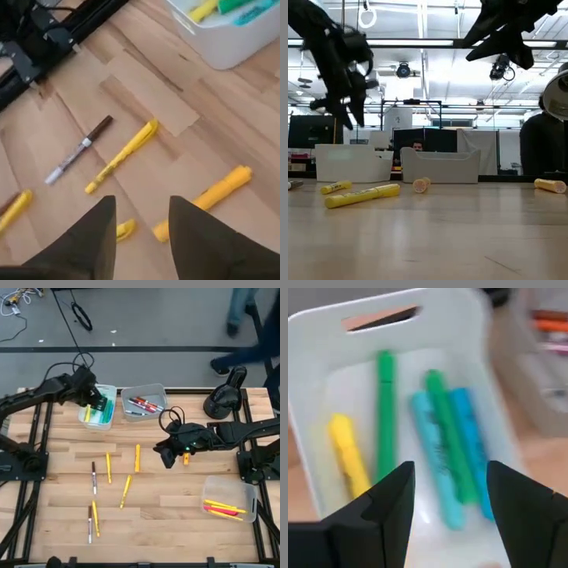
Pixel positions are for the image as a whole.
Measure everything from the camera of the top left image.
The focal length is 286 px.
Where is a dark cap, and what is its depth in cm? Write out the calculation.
Position in the image: (101, 128)
Endpoints: (89, 139), (111, 117)
Size in the image = √((111 − 89)² + (139 − 117)²) = 31 px
Real size ≈ 4.5 cm
Depth = focal length × real size ÷ size in the image = 286 × 4.5 ÷ 31 = 41.5 cm
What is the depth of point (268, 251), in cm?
6.6
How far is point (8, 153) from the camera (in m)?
0.498
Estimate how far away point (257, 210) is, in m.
0.285
